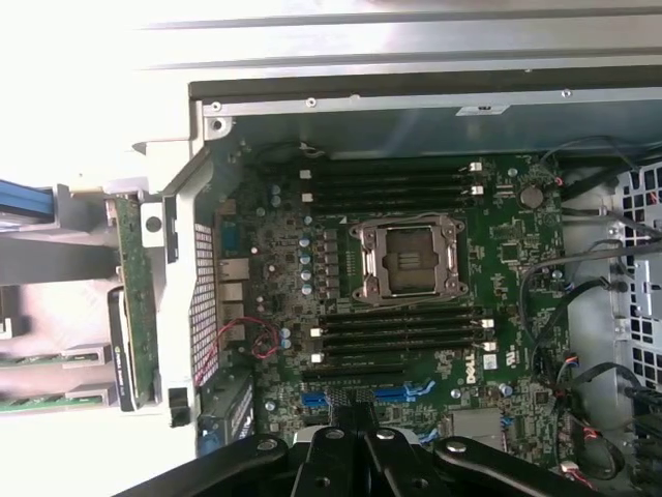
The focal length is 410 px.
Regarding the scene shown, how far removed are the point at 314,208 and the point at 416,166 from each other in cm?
9.8

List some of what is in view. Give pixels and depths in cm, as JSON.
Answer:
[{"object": "processor socket", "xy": [409, 259], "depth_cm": 36.0}, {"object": "motherboard", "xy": [498, 362], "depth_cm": 36.3}]

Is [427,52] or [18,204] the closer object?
[18,204]

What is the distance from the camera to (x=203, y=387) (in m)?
0.271

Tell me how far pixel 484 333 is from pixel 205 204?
256mm

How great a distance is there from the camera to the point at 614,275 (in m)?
0.376

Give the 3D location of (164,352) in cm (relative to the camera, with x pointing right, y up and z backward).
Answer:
(-8.5, -5.1, -20.8)

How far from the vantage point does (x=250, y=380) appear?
13.62 inches

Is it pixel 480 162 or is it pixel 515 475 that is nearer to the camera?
pixel 515 475

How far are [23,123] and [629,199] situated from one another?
0.566 m

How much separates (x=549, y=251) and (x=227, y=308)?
29.0 centimetres

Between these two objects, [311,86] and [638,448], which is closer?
[311,86]

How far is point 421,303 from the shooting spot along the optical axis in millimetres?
360

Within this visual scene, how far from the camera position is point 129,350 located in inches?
11.66

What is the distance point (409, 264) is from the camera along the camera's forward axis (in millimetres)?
360

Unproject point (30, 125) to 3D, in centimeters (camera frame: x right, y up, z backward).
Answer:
(-28.1, 12.0, -37.8)

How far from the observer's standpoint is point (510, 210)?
14.43 inches

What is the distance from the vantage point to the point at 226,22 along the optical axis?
38.5 cm
